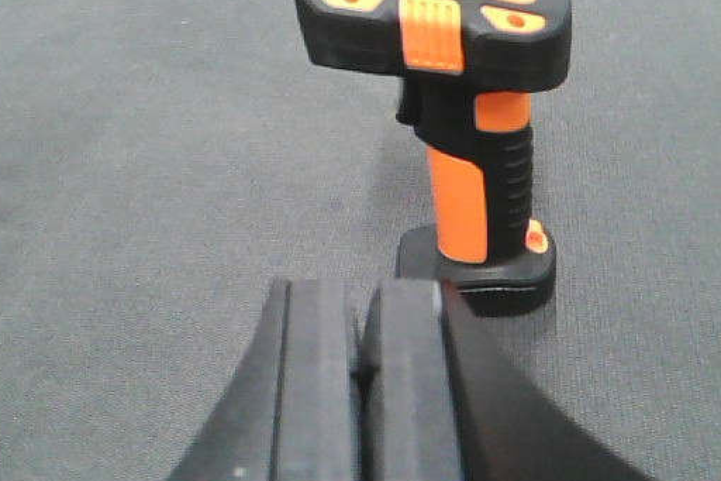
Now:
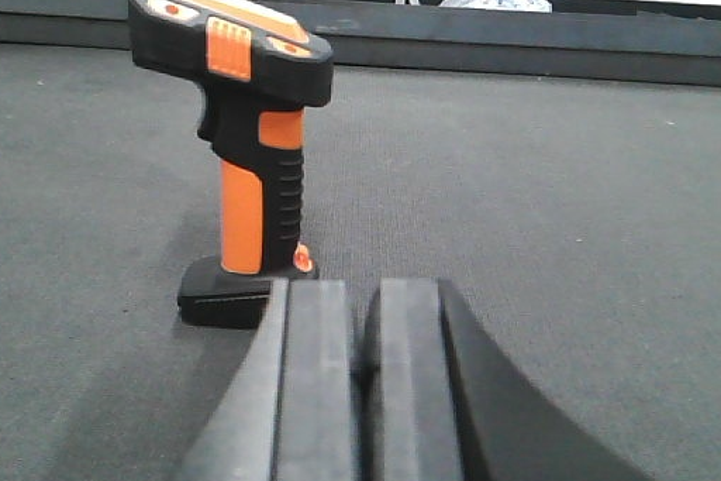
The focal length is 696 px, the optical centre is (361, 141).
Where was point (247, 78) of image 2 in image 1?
[458, 69]
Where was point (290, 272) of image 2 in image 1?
[522, 258]
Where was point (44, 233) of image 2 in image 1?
[243, 184]
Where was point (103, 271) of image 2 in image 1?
[309, 235]
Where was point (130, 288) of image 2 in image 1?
[340, 258]
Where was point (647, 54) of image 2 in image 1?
out of view
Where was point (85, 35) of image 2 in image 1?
out of view
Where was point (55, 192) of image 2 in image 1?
[245, 124]
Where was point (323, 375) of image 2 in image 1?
moved
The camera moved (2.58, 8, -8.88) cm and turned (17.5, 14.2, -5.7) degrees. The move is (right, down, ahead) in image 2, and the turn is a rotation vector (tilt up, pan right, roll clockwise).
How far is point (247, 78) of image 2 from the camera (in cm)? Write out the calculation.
Same point in image 1: (458, 69)
Lens distortion: small
With the camera's turn undone = (458, 69) rotated by (-17.5, -14.2, 5.7) degrees = (280, 286)
Shift in y = 286 - 78 = 208 px
Pixels from centre = 286 - 141 = 145 px
Depth = (focal length * move down - pixels from centre * move ahead) / shift = (696 * 8 - 145 * (-8.88)) / 208 = (5568 - (-1287.6)) / 208 = 6855.6 / 208 = 33.0 cm
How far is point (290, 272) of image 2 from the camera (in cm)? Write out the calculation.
Same point in image 1: (522, 258)
Lens distortion: small
With the camera's turn undone = (522, 258) rotated by (-17.5, -14.2, 5.7) degrees = (329, 499)
Shift in y = 499 - 272 = 227 px
Pixels from centre = 499 - 141 = 358 px
Depth = (focal length * move down - pixels from centre * move ahead) / shift = (696 * 8 - 358 * (-8.88)) / 227 = (5568 - (-3179.04)) / 227 = 8747.04 / 227 = 38.5 cm
